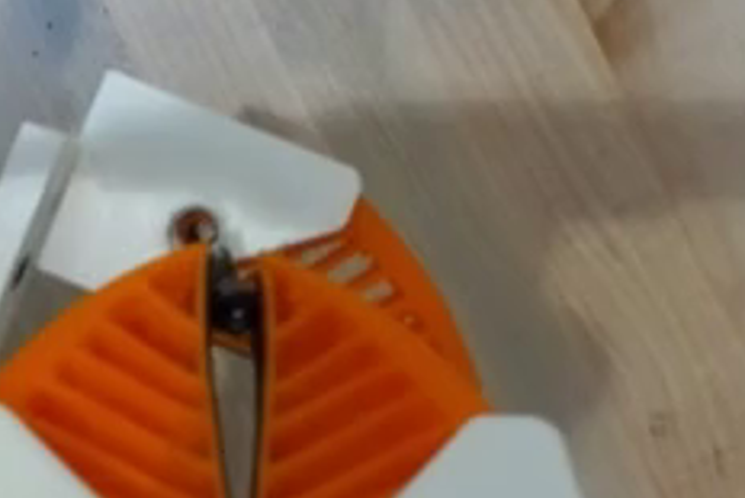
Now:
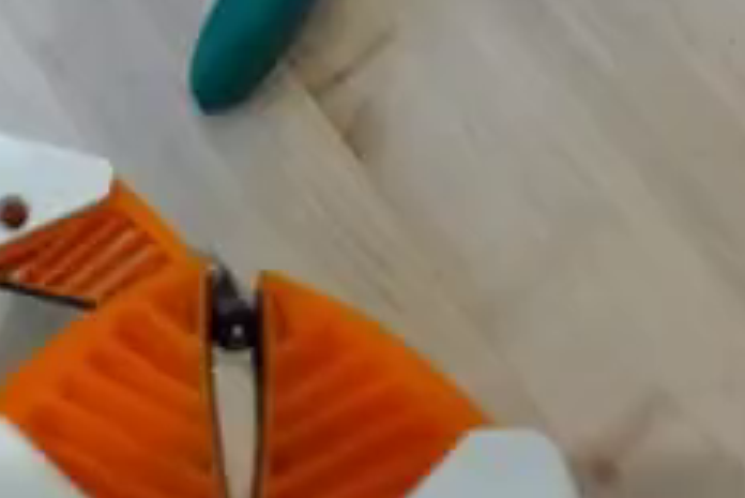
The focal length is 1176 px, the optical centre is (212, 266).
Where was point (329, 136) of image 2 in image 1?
[574, 24]
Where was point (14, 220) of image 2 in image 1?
[196, 230]
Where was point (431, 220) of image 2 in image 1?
[694, 157]
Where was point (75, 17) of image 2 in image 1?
out of view
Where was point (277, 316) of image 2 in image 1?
on the gripper
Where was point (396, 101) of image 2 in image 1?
out of view
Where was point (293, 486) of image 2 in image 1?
on the gripper
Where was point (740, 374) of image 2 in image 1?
out of view
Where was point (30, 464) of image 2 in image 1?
on the gripper
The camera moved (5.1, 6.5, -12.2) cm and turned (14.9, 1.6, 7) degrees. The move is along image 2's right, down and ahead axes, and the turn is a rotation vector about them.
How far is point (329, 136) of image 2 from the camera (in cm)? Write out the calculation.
Same point in image 1: (574, 24)
Lens distortion: small
Corrected for the turn = (574, 24) rotated by (-14.9, -1.6, -7) degrees = (518, 294)
Parallax in x = 518 - 329 = 189 px
Pixels from centre = 518 - 212 = 306 px
Depth = (focal length * move right - pixels from centre * move ahead) / parallax = (1176 * 5.1 - 306 * (-12.2)) / 189 = (5997.6 - (-3733.2)) / 189 = 9730.8 / 189 = 51.5 cm
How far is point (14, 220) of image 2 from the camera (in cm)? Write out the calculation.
Same point in image 1: (196, 230)
Lens distortion: small
Corrected for the turn = (196, 230) rotated by (-14.9, -1.6, -7) degrees = (177, 544)
Parallax in y = 544 - 220 = 324 px
Pixels from centre = 544 - 266 = 278 px
Depth = (focal length * move down - pixels from centre * move ahead) / parallax = (1176 * 6.5 - 278 * (-12.2)) / 324 = (7644 - (-3391.6)) / 324 = 11035.6 / 324 = 34.1 cm
